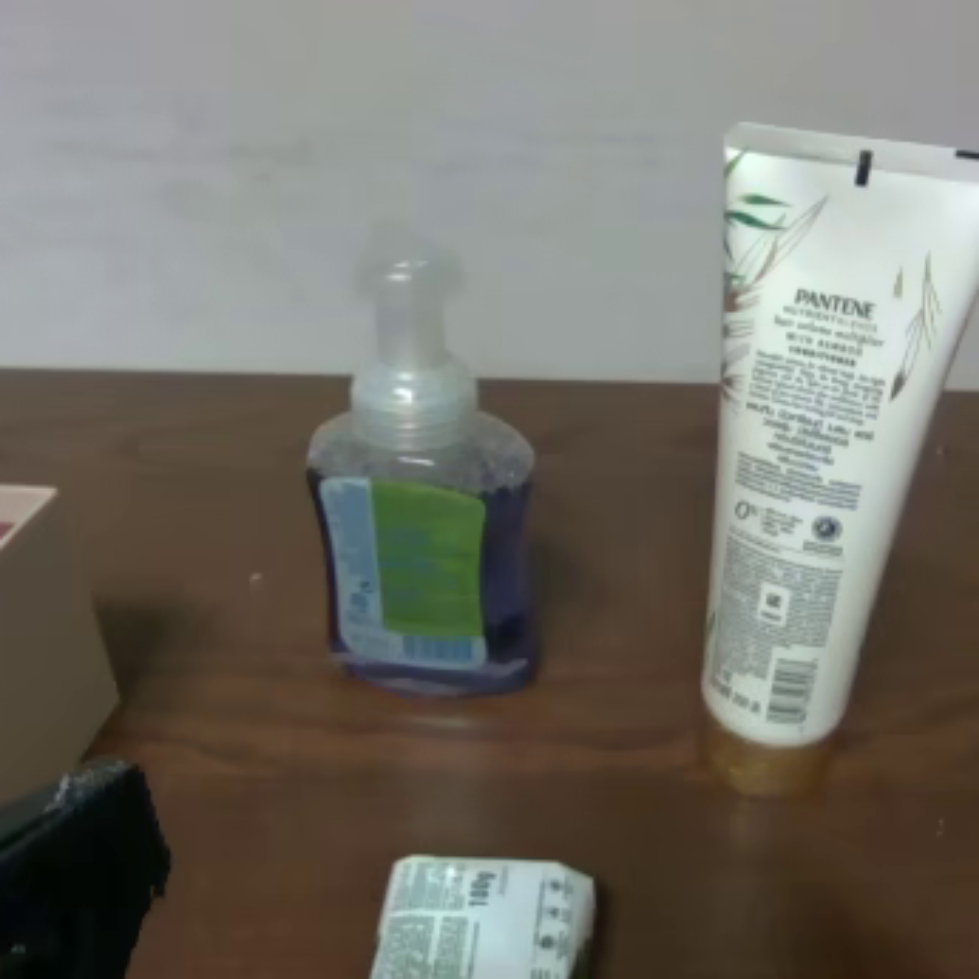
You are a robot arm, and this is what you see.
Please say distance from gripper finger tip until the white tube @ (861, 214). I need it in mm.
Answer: 184 mm
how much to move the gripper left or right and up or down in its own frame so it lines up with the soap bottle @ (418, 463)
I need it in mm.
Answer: left by 56 mm and down by 41 mm
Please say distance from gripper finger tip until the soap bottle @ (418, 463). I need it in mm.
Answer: 219 mm
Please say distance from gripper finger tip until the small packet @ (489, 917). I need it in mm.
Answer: 166 mm
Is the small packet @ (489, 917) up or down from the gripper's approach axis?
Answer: down
